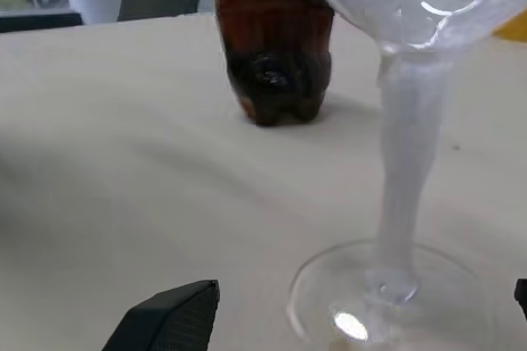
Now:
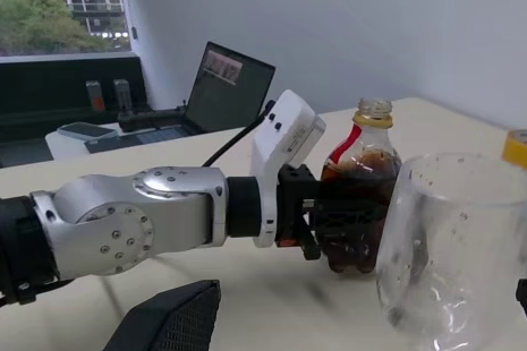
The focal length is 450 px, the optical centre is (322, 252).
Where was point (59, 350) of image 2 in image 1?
out of view
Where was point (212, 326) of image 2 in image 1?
on the gripper
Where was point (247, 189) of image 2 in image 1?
out of view
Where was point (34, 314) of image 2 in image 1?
out of view
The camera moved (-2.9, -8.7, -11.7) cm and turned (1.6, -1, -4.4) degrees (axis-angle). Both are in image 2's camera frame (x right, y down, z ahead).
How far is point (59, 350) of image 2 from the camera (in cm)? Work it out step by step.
Same point in image 1: out of view, so can't triangulate
Depth ≈ 33.2 cm
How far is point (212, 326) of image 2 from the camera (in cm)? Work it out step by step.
Same point in image 1: it moves with the camera, so can't triangulate
Depth ≈ 10.0 cm
